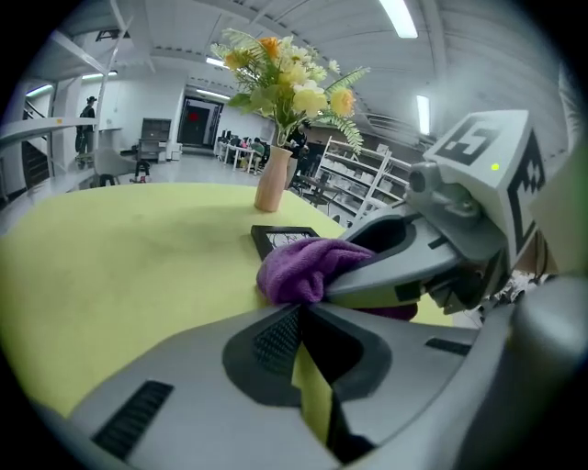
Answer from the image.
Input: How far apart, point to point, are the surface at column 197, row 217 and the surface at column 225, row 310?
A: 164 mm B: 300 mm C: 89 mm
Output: A
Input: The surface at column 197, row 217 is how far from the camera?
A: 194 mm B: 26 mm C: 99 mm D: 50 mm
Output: A
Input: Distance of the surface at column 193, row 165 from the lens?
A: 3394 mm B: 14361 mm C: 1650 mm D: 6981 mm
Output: A
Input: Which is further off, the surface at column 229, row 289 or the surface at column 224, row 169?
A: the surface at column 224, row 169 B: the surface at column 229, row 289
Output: A
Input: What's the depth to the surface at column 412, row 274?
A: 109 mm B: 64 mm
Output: B
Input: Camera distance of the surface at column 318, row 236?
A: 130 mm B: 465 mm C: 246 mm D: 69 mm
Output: C
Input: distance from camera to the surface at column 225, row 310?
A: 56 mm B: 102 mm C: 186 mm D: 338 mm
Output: B
